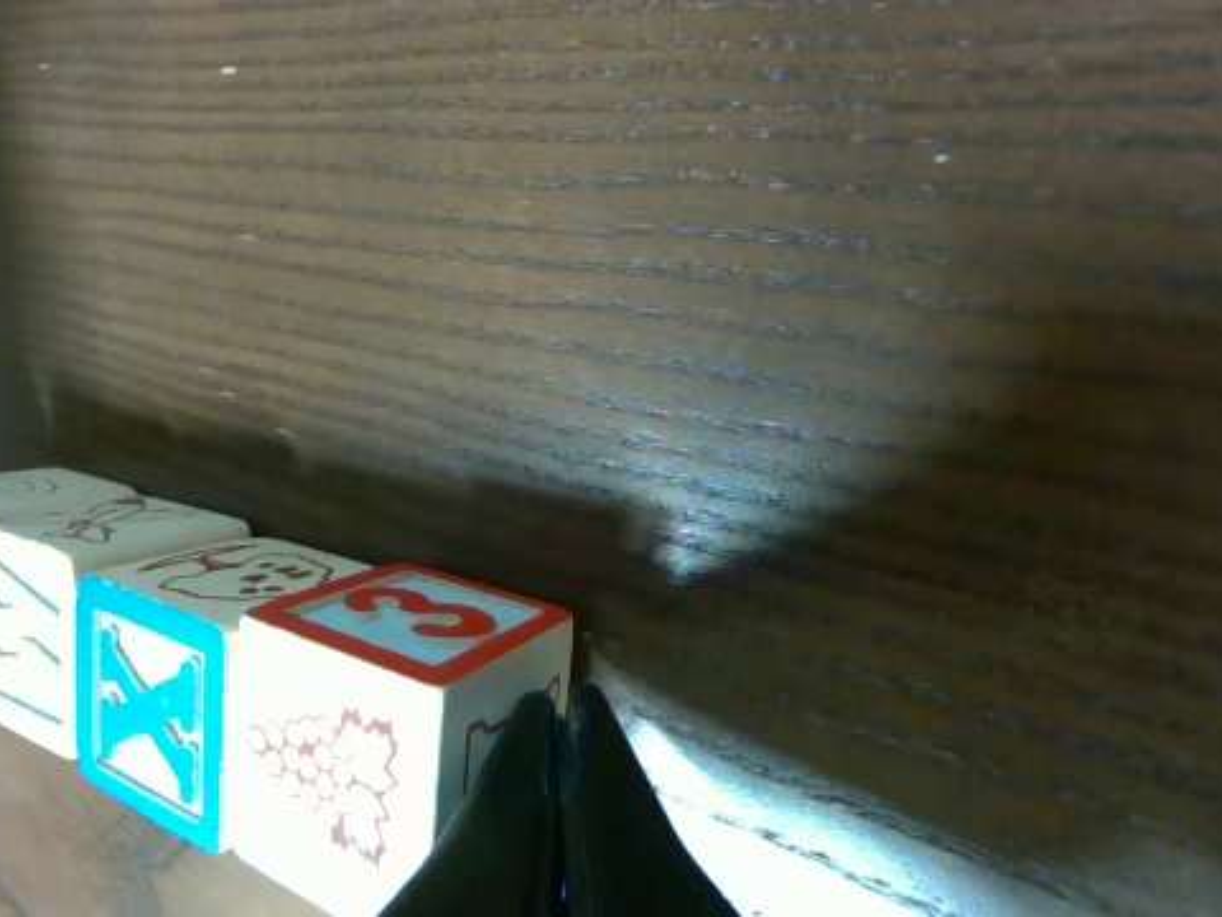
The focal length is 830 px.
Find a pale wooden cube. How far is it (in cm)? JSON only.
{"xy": [388, 663], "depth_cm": 8.6}
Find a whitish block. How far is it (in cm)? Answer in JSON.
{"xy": [169, 602], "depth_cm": 10.1}
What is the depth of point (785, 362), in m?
0.094
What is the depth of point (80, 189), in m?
0.152
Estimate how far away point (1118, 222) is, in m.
0.078
